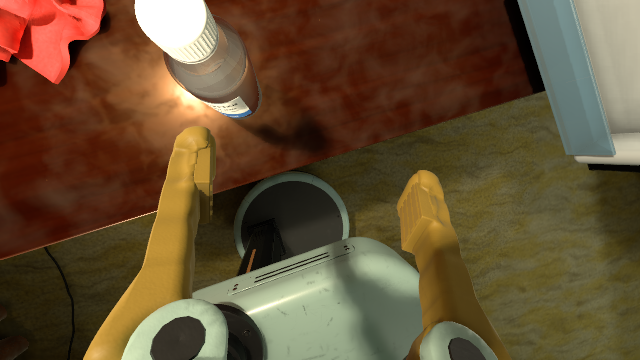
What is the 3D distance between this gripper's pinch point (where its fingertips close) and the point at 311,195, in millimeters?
772

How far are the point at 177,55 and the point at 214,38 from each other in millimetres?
22

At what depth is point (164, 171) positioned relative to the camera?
1.011 feet

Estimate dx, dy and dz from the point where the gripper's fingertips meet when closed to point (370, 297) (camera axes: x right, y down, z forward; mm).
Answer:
(49, 112, 93)

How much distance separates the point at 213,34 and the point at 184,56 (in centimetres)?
2.0

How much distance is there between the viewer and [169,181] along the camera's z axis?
0.293ft

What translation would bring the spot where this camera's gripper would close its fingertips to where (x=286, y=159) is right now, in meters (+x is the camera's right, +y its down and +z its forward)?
(-0.041, -0.023, 0.193)

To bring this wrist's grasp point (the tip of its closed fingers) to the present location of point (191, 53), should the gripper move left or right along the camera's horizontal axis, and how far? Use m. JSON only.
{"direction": "left", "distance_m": 0.067}

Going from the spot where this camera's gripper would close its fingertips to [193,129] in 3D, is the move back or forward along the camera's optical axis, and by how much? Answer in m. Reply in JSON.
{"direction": "back", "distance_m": 0.025}

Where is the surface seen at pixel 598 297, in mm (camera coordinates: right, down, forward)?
(1574, 664, 1416)

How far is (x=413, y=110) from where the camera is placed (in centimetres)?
34.6

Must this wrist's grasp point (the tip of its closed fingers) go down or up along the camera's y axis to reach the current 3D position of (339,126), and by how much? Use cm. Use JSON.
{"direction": "up", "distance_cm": 6.7}

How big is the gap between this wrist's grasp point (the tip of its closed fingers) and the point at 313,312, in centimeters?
15.0

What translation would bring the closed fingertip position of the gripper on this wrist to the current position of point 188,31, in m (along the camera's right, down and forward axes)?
(-0.063, -0.070, -0.011)

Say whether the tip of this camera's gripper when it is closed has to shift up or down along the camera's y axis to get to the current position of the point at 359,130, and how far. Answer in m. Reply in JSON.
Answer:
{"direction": "up", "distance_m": 0.063}

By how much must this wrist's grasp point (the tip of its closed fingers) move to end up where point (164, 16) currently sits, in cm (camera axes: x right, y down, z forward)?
(-7.4, -7.6, -1.3)

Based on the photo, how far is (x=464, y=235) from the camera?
124.5 centimetres

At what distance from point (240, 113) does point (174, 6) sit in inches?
5.72

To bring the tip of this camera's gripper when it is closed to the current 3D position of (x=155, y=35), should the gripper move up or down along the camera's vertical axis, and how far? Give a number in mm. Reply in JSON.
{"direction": "up", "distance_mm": 67}

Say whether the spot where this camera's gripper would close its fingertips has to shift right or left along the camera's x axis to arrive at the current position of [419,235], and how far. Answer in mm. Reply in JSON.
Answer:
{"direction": "right", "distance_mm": 46}
